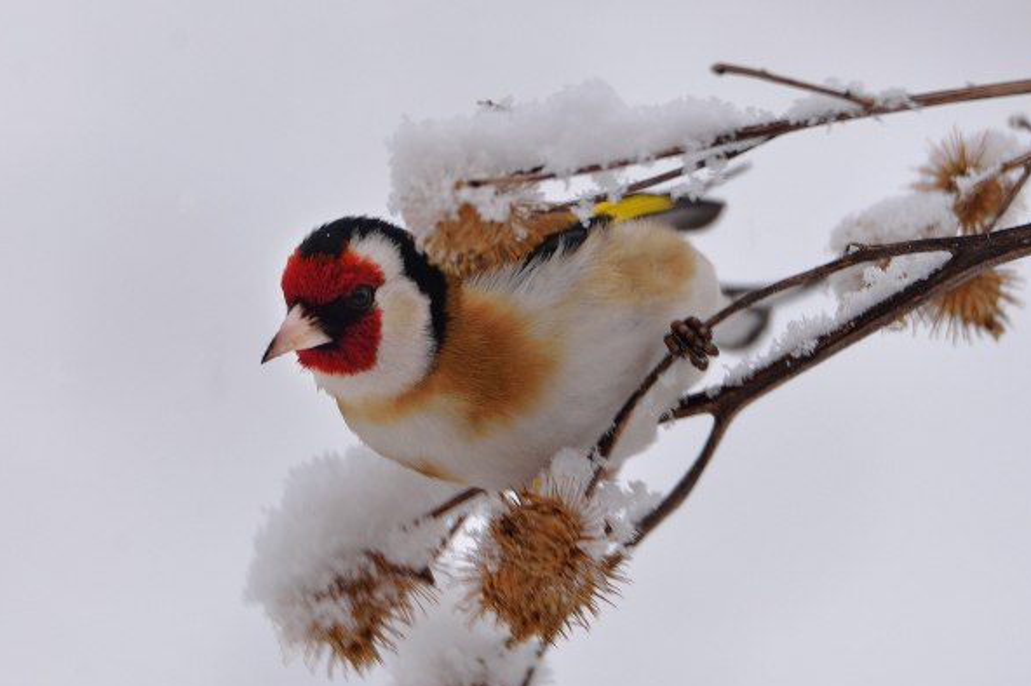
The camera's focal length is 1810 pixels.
range to the surface at x=319, y=511: 33cm
depth at the bird: 35cm
camera range to the surface at x=296, y=286: 33cm
